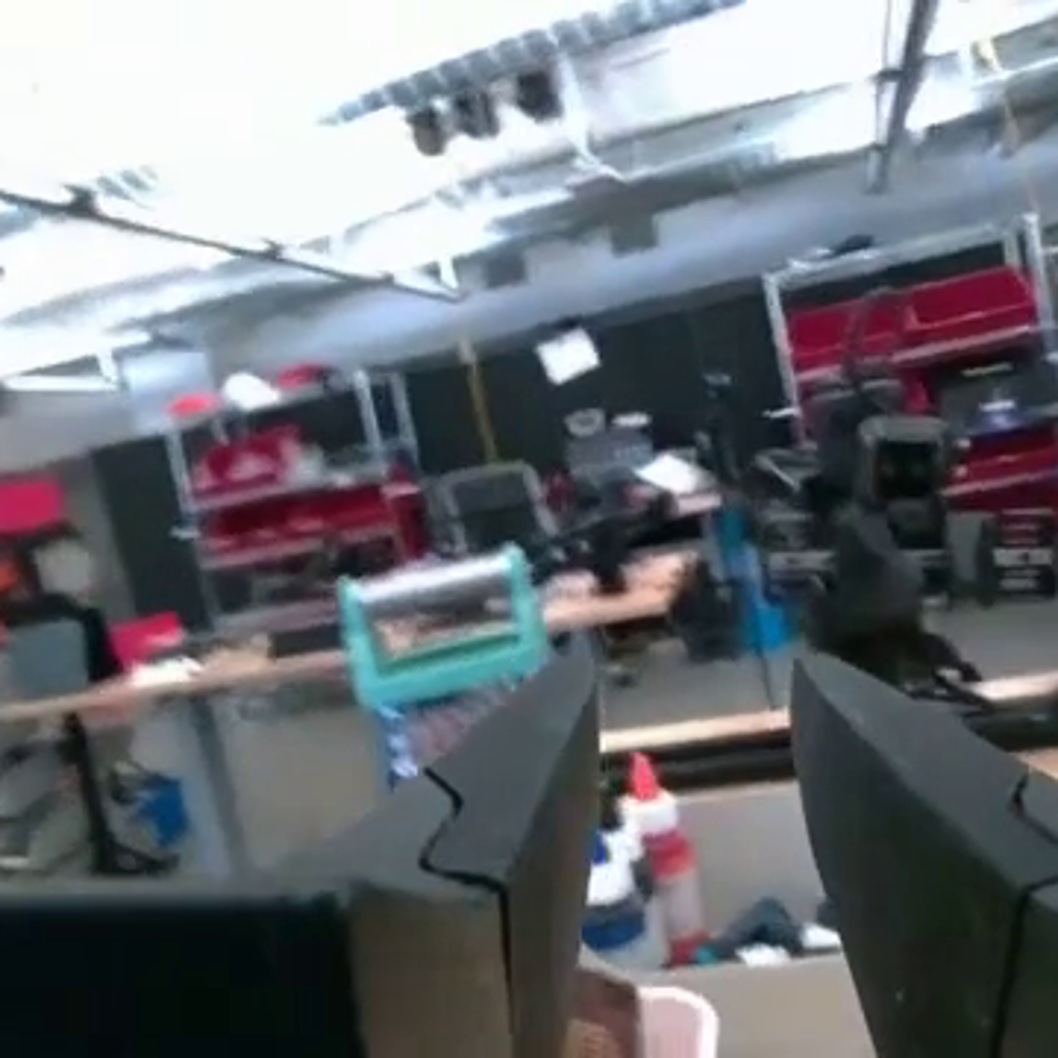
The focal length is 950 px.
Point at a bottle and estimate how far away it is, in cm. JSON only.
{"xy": [648, 806], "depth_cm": 52.0}
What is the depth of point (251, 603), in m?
4.946
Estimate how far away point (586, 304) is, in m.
4.742
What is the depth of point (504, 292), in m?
4.817
